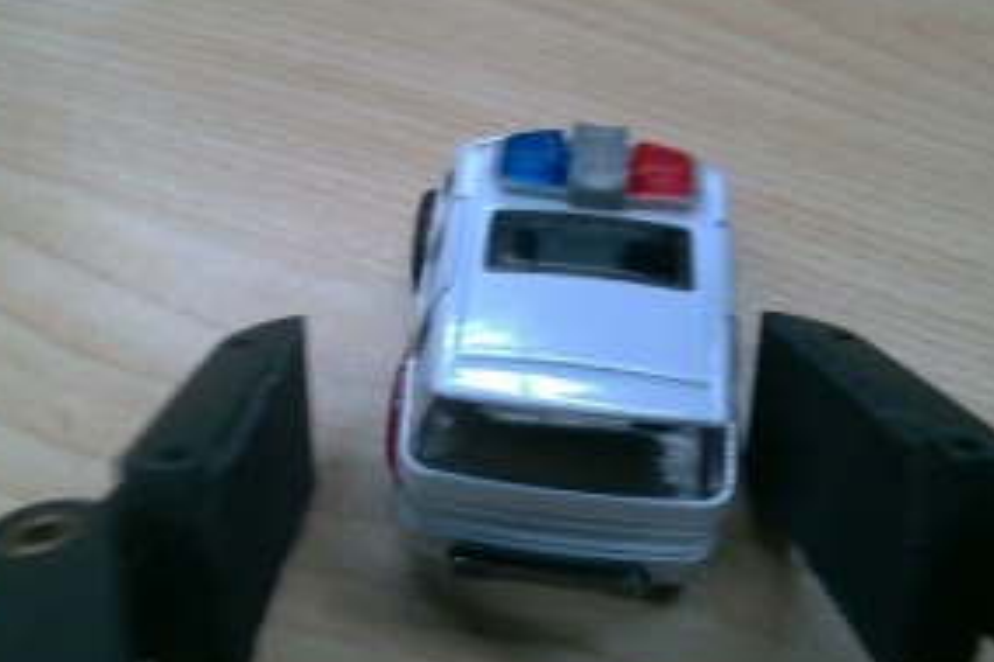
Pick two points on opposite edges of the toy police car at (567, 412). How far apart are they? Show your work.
Physical size ≈ 5.5 cm
Opposite edges: (545, 582), (605, 128)
Apparent size = √((605 - 545)² + (582 - 128)²) = 458 px
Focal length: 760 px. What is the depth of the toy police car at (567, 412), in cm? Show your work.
Depth = focal length × physical size / apparent size = 760 × 5.5 / 458 = 9.1 cm
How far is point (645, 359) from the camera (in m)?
0.08
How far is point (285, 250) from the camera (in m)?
0.12
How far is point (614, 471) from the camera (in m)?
0.09
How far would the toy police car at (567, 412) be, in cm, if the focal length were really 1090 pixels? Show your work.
Depth = focal length × physical size / apparent size = 1090 × 5.5 / 458 = 13.1 cm
